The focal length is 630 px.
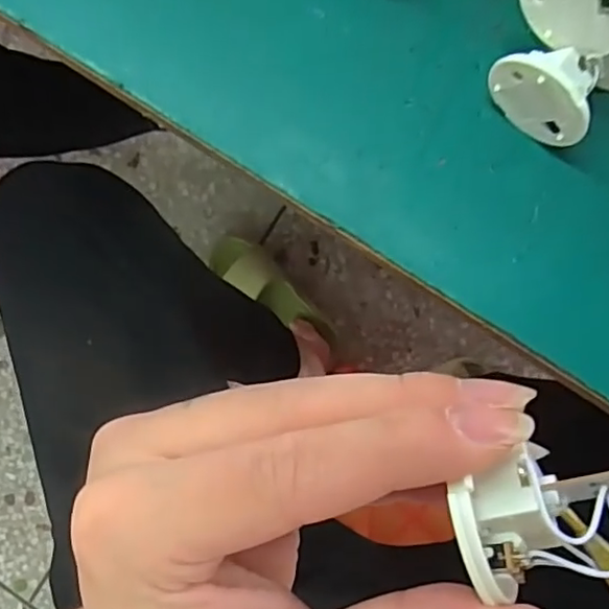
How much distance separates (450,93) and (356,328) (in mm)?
747

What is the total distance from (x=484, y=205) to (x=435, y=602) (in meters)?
0.178

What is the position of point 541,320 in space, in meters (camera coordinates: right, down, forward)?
(0.091, 0.009, 0.257)

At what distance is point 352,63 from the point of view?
0.905 feet

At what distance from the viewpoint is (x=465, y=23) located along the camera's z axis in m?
0.272

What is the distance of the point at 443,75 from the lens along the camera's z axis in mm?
271

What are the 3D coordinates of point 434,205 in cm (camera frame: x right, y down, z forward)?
(5.0, -3.6, 26.7)

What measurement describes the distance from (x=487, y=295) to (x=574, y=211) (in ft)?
0.143

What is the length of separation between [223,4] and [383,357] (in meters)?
0.764

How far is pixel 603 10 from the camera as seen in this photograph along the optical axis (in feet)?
0.732

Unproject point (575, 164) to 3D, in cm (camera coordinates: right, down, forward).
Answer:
(10.1, -4.9, 26.2)

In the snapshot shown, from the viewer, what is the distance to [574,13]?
23.1cm

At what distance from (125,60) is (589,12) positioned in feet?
0.573

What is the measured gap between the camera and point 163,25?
287 millimetres

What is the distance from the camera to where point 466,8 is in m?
0.273

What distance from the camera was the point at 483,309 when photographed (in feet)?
0.855

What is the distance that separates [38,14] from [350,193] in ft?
0.514

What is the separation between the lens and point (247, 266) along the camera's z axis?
0.991 meters
